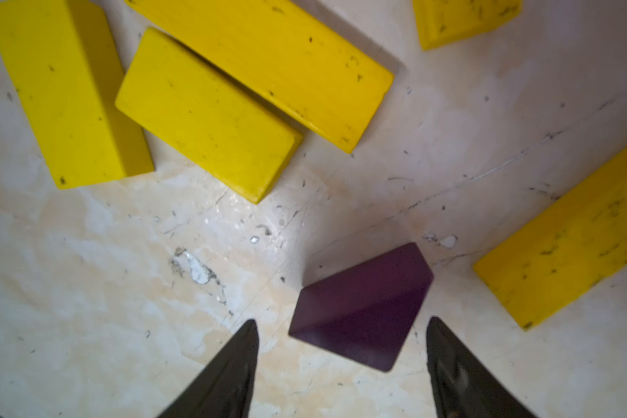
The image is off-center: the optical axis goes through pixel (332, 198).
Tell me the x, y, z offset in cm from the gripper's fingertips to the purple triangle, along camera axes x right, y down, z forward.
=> [0.7, -1.3, -0.5]
